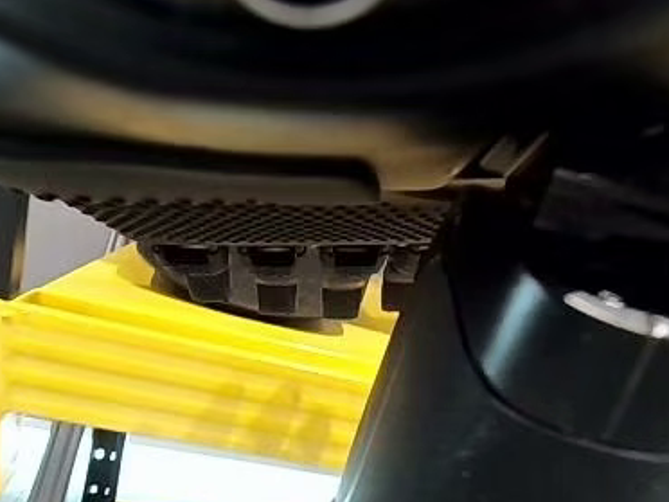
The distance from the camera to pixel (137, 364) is 9 inches.
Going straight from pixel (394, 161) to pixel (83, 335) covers 8 inches.
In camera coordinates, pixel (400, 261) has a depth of 3 inches.
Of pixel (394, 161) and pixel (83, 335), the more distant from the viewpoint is pixel (83, 335).
